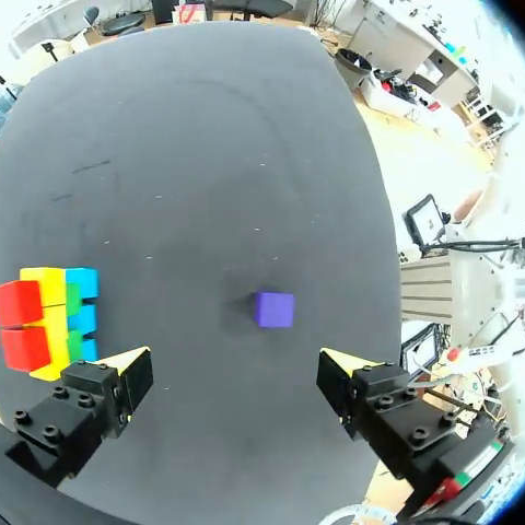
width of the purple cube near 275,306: 3.4 centimetres
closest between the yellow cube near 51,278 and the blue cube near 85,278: The yellow cube
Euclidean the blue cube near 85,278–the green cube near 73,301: 3.2 centimetres
